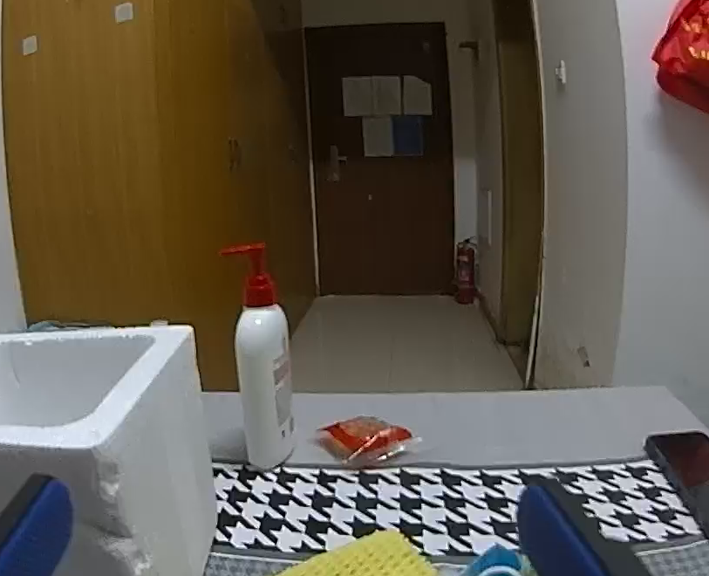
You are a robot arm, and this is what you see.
[request] If I'm looking through this camera, how far away is pixel (286, 278)?
[reply] 3.08 meters
[request] If I'm looking through this camera, how far away is pixel (508, 10)?
[reply] 2.50 meters
[request] If I'm looking through this camera, how far away is pixel (589, 240)?
[reply] 1.56 meters
